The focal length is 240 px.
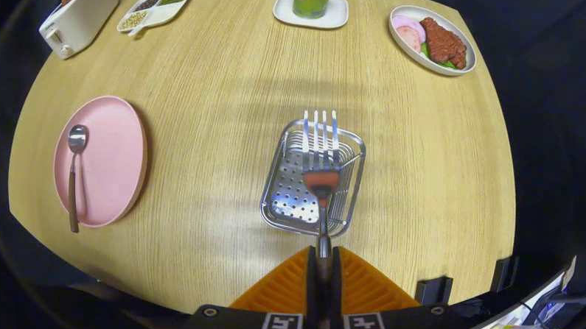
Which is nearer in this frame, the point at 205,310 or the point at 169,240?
the point at 205,310

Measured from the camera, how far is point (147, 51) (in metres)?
0.344

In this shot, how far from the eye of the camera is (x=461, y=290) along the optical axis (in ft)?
0.850

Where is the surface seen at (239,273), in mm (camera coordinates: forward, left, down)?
(276, 72, 159)

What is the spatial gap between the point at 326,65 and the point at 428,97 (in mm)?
174

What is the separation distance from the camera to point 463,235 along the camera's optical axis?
0.279 metres

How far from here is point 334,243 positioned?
0.283 meters

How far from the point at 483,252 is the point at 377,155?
10.31 inches

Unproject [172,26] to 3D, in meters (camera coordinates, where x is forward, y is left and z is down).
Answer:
(0.361, 0.254, -0.304)

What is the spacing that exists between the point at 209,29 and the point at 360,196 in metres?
0.412

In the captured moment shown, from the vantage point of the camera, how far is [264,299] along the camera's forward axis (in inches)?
3.49

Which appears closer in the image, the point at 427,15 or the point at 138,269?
the point at 138,269

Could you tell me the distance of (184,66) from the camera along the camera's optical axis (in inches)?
13.33

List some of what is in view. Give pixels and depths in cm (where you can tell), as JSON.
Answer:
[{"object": "wire cutlery holder", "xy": [290, 202]}, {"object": "fork", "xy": [321, 157]}, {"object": "pink plate", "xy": [116, 161], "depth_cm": 28.7}, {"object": "wooden worktop", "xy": [216, 69], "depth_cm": 33.7}, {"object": "spoon", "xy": [77, 139]}]

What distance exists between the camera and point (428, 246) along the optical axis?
0.912 feet

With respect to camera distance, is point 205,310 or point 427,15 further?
point 427,15

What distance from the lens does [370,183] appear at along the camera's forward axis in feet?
0.979

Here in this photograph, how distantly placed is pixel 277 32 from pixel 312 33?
61 mm
